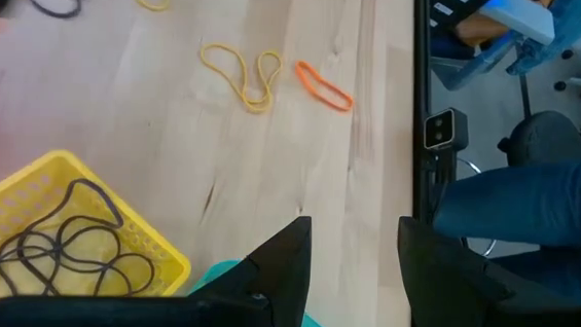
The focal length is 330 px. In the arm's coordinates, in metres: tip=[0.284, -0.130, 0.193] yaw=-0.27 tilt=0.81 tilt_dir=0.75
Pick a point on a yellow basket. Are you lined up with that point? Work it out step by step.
Yellow basket: pixel (20, 200)
Spot straight below the gripper: (211, 262)
Error right in the picture ≈ -0.126 m
Error up in the picture ≈ 0.032 m
Picture right, in the arm's axes = (cos(yaw), sin(yaw)) = (cos(-0.27), sin(-0.27)) = (0.964, -0.267)
Picture up, in the arm's axes = (-sin(yaw), cos(yaw)) = (0.267, 0.964)
Move = error right × picture right + error up × picture up = -0.126 × (0.964, -0.267) + 0.032 × (0.267, 0.964) = (-0.113, 0.064) m
New position = tip + move = (0.284, -0.130) + (-0.113, 0.064) = (0.171, -0.066) m
Length of the move = √((-0.113)² + 0.064²) = 0.130 m
Lined up (within 0.02 m)? 0.130 ≥ 0.02, so no
